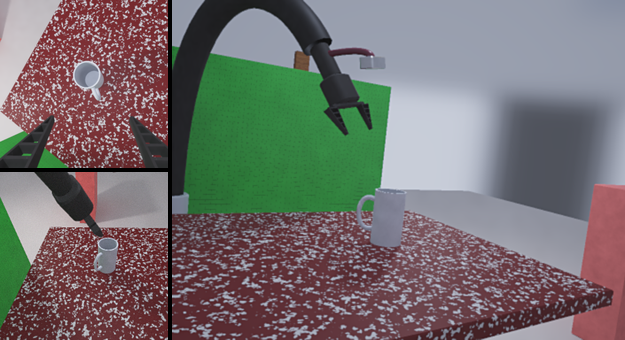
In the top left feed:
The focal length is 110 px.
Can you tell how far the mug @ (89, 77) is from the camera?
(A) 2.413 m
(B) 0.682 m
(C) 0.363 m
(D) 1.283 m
C
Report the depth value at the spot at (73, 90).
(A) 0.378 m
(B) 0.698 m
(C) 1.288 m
A
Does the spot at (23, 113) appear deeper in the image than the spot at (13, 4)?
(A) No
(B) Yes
A
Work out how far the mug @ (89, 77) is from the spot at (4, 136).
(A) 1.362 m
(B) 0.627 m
A
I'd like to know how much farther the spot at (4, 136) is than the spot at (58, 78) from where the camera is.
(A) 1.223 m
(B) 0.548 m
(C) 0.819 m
C
